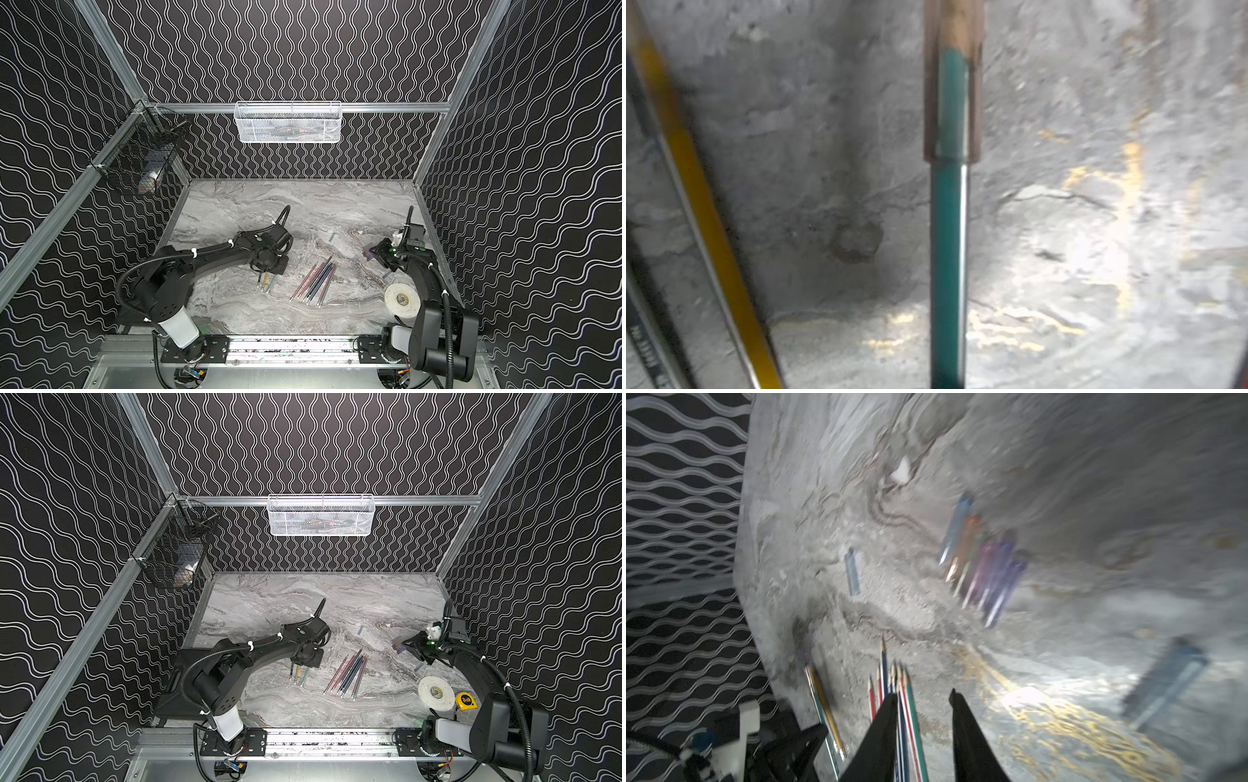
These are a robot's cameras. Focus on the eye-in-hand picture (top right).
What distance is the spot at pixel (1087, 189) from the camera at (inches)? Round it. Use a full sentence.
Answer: From where the picture was taken, the spot at pixel (1087, 189) is about 5 inches away.
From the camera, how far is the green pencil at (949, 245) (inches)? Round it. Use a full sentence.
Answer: From the viewpoint of this photo, the green pencil at (949, 245) is 3 inches away.
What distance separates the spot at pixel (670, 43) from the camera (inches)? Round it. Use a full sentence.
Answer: From where the picture was taken, the spot at pixel (670, 43) is about 4 inches away.
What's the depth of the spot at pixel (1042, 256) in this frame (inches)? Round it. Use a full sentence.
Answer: The spot at pixel (1042, 256) lies at roughly 5 inches from the camera.
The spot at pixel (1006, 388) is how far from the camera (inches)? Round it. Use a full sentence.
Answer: The spot at pixel (1006, 388) has a depth from the camera of 5 inches.
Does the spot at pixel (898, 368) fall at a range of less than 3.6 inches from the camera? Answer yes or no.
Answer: No.
